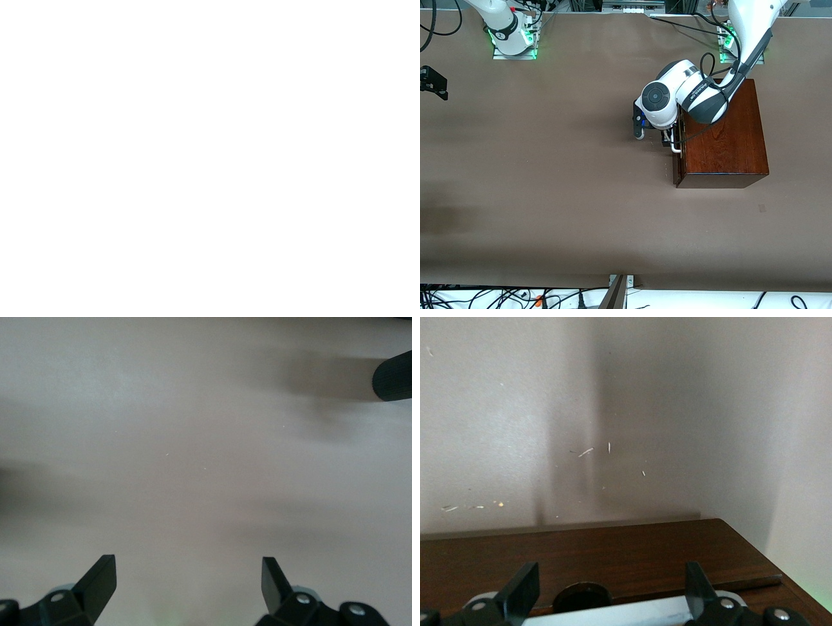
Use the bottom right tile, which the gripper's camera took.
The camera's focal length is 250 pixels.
(1) Should you shift left or right to be lined up with the white bar located at 632,613? Reply in plain English.
Solution: Right!
